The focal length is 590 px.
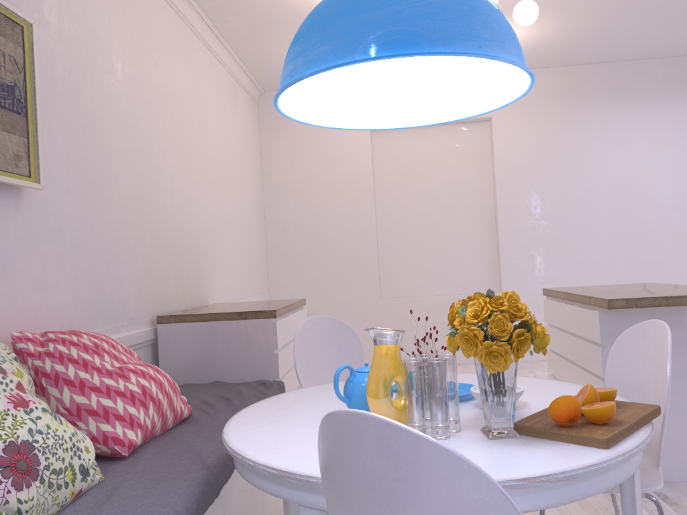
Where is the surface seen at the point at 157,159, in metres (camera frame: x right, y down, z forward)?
(-1.08, -0.57, 3.46)

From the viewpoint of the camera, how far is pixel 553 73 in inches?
235

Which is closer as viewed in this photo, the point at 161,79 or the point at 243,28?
the point at 161,79

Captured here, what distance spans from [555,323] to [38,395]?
2.72 meters

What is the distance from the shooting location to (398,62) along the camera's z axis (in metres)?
1.54

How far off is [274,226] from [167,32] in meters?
2.72

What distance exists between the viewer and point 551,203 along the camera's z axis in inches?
234

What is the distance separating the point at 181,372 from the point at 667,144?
5.15 metres

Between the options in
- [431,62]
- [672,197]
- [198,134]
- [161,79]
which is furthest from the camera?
[672,197]

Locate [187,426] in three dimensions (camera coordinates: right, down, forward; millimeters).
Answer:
(-588, 639, 2244)

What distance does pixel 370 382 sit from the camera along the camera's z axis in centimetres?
146

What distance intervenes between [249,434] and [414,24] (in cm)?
107

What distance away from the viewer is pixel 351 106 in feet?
5.12

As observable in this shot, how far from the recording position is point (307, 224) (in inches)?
243

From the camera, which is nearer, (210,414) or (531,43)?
(210,414)

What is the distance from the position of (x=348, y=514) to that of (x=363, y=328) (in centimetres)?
522

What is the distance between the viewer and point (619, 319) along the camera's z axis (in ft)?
8.88

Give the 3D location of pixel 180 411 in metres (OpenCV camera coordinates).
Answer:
(-0.61, 0.58, 2.23)

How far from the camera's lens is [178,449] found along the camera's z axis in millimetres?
1954

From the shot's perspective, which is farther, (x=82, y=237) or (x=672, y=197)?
(x=672, y=197)

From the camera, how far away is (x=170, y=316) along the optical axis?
10.5 ft

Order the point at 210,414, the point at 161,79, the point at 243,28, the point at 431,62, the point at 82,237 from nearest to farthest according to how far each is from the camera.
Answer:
the point at 431,62, the point at 210,414, the point at 82,237, the point at 161,79, the point at 243,28

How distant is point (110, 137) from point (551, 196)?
4.44 meters
